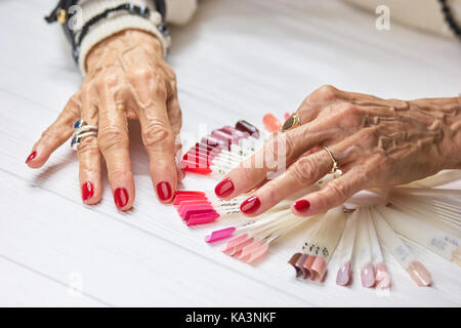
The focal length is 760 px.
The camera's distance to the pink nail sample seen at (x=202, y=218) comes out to 49.2 centimetres.
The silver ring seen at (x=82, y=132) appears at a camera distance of 53.3 centimetres.
